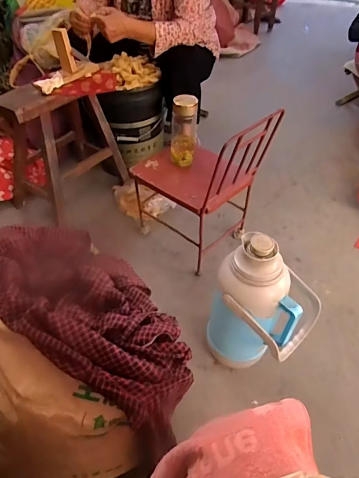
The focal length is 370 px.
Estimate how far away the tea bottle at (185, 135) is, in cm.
108.9
